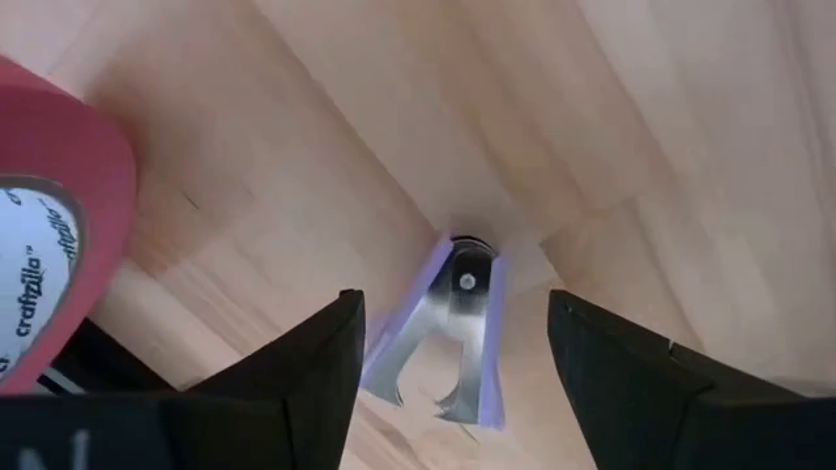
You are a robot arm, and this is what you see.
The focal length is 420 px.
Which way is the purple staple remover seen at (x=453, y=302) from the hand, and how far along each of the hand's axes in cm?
left 0.2 centimeters, then up 0.1 centimeters, then forward 0.3 centimeters
